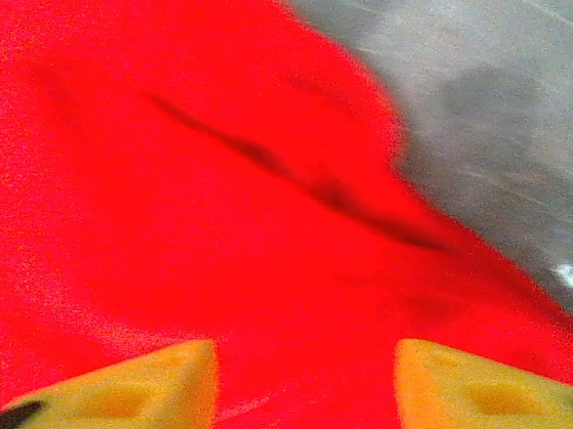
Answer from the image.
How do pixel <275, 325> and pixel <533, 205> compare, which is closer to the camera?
Pixel <533, 205>
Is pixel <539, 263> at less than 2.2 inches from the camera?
No
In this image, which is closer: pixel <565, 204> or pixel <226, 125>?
Pixel <565, 204>
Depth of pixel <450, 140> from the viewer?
5.0 inches
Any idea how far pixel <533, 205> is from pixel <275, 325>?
3.8 inches
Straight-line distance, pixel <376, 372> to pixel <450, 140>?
3.3 inches
